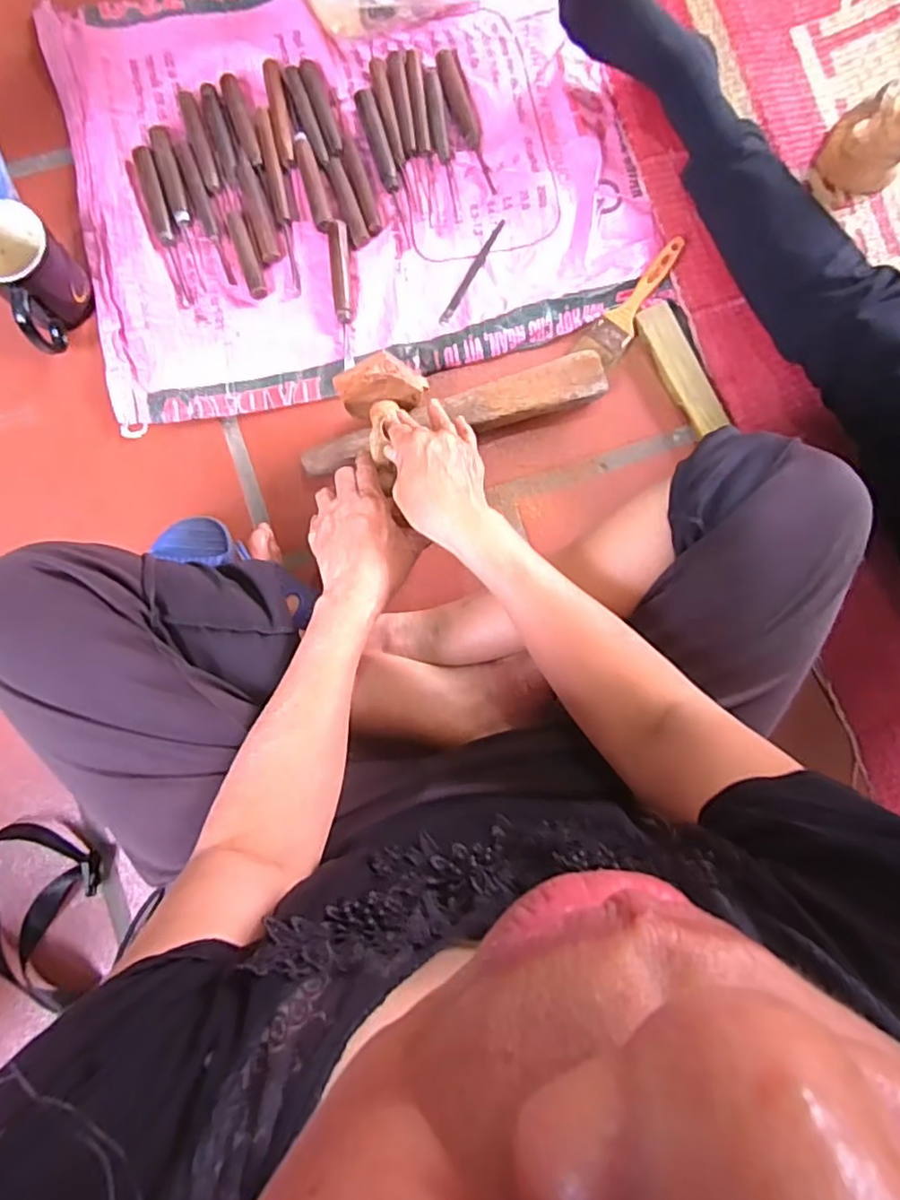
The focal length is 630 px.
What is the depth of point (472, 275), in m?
0.706
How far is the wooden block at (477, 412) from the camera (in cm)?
67.5
